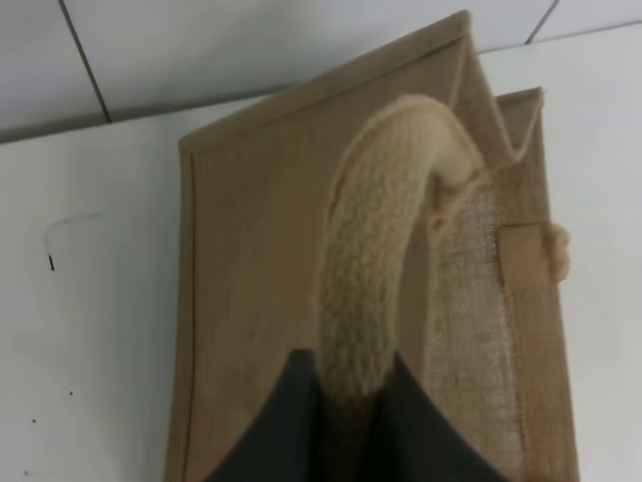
Question: Tell me which of the surface at [19, 449] and the surface at [602, 236] sits nearer to the lens.
[A] the surface at [602, 236]
[B] the surface at [19, 449]
Answer: [B] the surface at [19, 449]

Question: What is the distance between the camera and the surface at [563, 205]?
[A] 41.6 centimetres
[B] 60.9 centimetres
Answer: [A] 41.6 centimetres

Question: Estimate how far from the lens the surface at [4, 213] is.
[A] 150.0 centimetres
[B] 303.3 centimetres
[C] 74.2 centimetres
[D] 36.7 centimetres
Answer: [D] 36.7 centimetres

